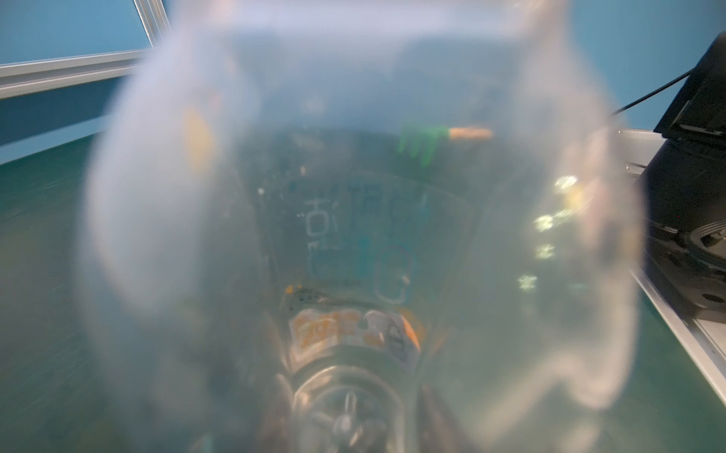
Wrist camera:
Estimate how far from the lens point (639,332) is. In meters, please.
0.153
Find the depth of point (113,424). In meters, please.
0.114
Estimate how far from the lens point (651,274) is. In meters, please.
0.187
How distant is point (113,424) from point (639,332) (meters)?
0.284
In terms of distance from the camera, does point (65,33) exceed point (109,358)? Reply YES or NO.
YES
